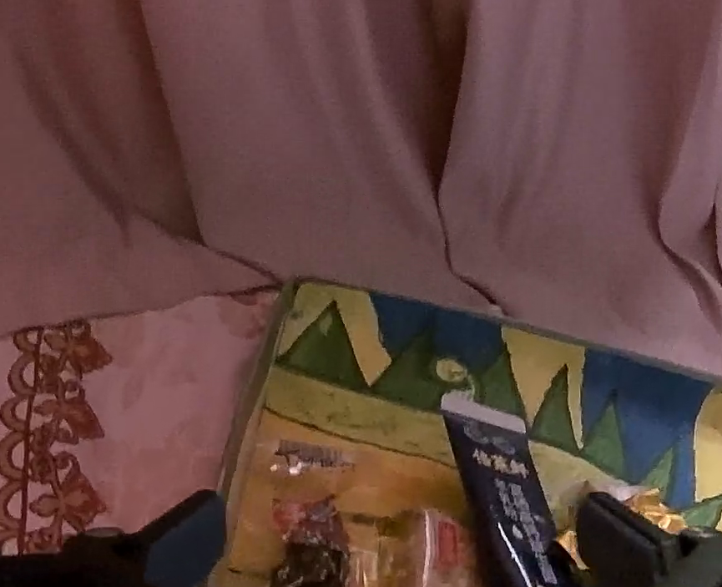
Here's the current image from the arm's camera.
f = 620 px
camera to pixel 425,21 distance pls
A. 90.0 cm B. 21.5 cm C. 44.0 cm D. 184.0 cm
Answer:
C.
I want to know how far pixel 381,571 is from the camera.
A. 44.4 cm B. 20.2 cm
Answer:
B.
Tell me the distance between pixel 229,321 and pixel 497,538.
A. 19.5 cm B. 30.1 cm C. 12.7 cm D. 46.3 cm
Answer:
A.
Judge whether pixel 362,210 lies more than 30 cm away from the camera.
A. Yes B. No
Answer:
A.
